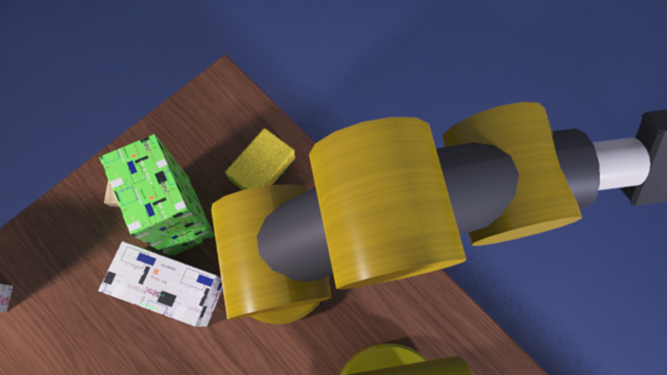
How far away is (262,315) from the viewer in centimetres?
64.3

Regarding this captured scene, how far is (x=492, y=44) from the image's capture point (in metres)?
1.574

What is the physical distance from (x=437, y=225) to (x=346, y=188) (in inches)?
2.74

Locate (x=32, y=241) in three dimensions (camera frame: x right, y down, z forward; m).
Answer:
(-0.407, 0.073, 0.688)

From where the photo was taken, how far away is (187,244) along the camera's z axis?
2.203 ft

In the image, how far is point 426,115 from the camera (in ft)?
4.909

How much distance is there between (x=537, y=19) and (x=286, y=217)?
1481mm

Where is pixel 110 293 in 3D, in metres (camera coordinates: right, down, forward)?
(-0.265, 0.127, 0.605)

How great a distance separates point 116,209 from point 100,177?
0.178 feet

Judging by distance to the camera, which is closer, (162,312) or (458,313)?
(162,312)

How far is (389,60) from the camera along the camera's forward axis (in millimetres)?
1540

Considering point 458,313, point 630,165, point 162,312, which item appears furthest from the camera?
point 458,313

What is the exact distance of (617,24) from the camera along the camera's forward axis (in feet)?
5.315

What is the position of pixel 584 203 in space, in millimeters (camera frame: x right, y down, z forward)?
(235, 15, 466)

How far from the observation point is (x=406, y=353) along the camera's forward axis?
639mm

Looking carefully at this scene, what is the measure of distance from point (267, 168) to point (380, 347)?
0.280 metres

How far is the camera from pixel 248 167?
0.692 m

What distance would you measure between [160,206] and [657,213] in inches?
57.24

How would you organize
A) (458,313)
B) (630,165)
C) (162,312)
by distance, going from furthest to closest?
(458,313) > (162,312) > (630,165)

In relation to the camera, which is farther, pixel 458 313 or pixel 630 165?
pixel 458 313

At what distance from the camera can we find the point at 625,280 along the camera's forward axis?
4.561 feet

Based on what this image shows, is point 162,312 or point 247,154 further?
point 247,154

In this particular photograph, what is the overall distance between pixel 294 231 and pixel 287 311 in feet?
0.843
